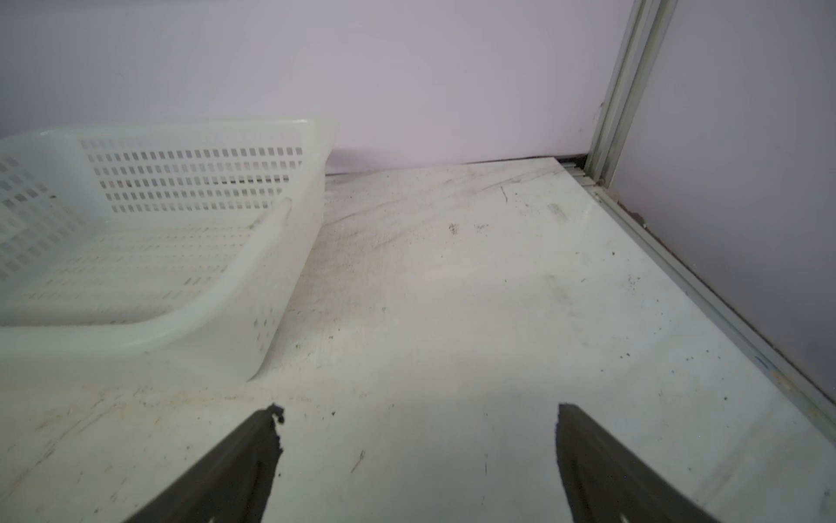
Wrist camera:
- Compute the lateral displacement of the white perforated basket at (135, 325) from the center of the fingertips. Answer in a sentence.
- The lateral move that lines the hand up with the white perforated basket at (135, 325) is 11.3 cm to the left.
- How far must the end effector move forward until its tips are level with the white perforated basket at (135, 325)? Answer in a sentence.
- The forward distance from the fingertips along the gripper's axis to the white perforated basket at (135, 325) is 3.1 cm.
